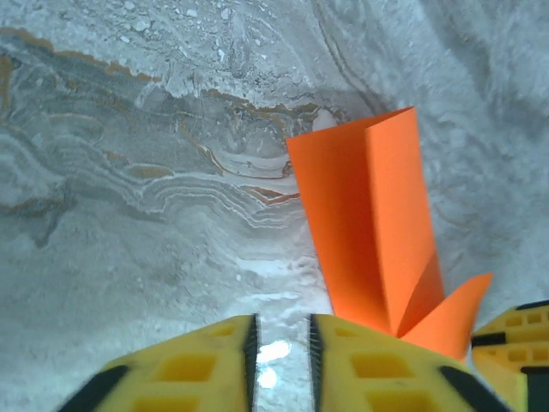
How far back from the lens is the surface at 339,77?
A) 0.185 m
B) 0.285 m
A)
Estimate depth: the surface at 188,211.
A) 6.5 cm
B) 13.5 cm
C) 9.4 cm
B)
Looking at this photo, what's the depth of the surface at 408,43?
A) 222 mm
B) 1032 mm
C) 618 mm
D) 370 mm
A)
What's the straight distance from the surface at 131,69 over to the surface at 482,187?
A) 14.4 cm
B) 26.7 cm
B)
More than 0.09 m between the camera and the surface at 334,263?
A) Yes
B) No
A)
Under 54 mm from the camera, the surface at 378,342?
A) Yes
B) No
B)
